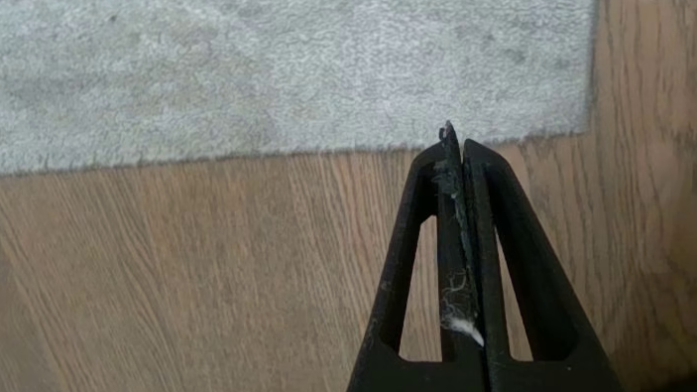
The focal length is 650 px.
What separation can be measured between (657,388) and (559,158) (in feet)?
0.821

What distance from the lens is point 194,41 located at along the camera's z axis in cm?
47.0

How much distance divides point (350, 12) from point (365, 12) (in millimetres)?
10

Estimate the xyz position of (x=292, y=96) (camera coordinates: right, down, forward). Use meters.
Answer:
(-0.040, -0.073, 0.478)

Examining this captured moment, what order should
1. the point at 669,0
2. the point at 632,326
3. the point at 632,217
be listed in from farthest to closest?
the point at 632,326, the point at 632,217, the point at 669,0

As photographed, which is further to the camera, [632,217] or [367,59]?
[632,217]

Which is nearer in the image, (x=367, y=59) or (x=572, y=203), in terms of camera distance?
(x=367, y=59)

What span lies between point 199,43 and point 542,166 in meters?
0.271

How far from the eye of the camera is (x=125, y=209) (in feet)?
1.783

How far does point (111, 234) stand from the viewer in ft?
1.821

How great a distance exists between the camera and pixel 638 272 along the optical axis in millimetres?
519

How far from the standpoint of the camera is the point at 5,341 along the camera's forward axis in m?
0.616

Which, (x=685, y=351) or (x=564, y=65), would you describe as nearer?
(x=564, y=65)

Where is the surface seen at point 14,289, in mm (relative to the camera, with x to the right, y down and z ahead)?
(-291, 82, 589)

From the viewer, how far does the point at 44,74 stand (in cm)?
49.5

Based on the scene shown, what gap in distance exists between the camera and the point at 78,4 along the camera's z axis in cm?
47.0

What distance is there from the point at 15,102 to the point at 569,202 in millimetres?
433

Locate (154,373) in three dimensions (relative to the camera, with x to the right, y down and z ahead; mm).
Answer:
(-178, 164, 611)

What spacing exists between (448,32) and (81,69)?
0.883 ft

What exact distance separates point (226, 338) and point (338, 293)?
0.114m

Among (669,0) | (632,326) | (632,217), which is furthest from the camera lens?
(632,326)

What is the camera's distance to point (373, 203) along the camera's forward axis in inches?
20.44

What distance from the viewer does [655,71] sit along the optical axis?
45.3 cm
